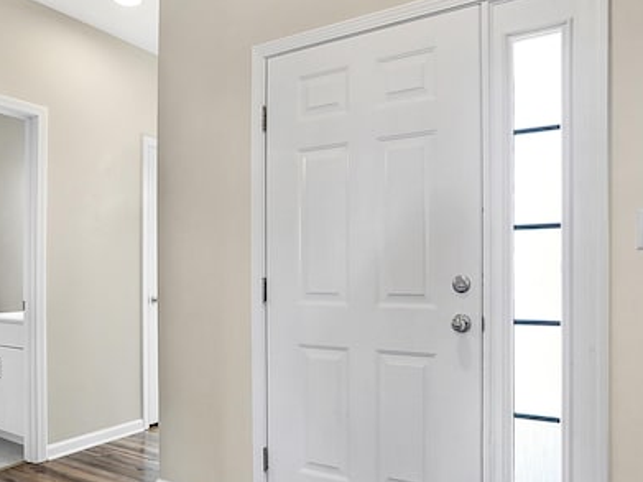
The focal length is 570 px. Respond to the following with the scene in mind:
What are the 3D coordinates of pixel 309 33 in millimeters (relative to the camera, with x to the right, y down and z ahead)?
(-49, -831, 2322)

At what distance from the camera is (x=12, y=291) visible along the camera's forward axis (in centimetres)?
420

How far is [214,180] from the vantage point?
2.56 m

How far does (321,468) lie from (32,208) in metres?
2.23

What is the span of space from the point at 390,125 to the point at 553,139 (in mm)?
559

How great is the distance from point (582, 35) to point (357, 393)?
4.70 ft

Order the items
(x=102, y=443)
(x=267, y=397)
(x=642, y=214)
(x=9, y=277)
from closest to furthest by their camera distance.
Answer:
(x=642, y=214) < (x=267, y=397) < (x=102, y=443) < (x=9, y=277)

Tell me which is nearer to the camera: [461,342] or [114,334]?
[461,342]

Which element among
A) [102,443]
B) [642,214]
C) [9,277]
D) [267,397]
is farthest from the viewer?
[9,277]

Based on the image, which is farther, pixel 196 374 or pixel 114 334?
pixel 114 334

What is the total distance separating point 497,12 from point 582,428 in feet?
4.53

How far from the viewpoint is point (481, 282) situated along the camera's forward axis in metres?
1.92

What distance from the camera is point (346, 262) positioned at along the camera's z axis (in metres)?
2.19

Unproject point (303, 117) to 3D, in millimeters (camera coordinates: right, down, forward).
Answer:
(-76, -499, 2328)

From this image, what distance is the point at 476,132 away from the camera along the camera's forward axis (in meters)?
1.95

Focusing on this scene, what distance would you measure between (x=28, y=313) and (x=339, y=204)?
2075 millimetres

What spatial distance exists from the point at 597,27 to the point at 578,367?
104 cm

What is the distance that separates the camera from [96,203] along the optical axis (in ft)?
11.7

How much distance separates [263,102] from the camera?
243 cm

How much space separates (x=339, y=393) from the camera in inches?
86.1

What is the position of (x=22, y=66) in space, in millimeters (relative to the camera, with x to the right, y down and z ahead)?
(-1690, -979, 3192)

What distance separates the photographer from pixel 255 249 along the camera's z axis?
7.88ft

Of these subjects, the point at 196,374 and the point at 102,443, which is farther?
the point at 102,443
